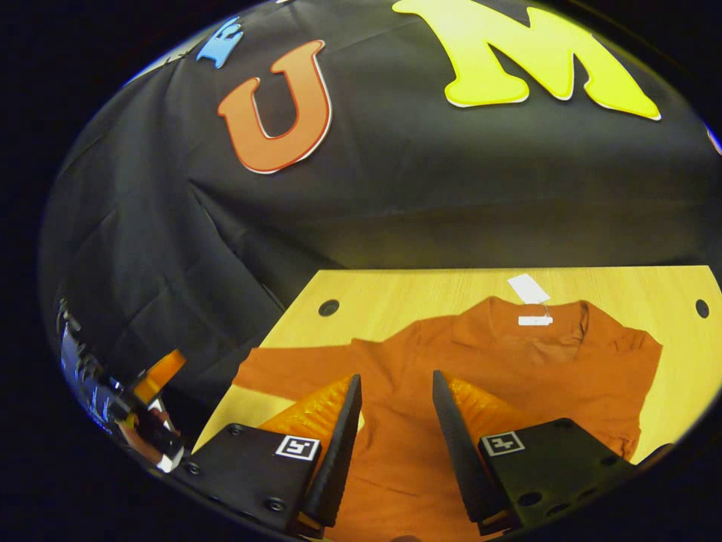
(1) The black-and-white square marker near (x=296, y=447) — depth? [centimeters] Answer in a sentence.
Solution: It's roughly 6.0 centimeters from the lens.
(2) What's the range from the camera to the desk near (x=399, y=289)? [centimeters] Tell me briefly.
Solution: 52.2 centimeters or so.
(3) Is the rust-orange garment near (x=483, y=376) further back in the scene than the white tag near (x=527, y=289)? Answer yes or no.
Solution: No.
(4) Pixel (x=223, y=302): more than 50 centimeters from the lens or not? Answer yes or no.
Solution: Yes.
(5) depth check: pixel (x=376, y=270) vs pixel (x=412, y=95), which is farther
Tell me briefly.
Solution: Probably pixel (x=376, y=270).
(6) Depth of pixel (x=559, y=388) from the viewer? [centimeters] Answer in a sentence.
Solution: That's 19.8 centimeters.
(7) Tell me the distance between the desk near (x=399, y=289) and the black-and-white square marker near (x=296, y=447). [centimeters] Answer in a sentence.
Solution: I'd say 47.5 centimeters.
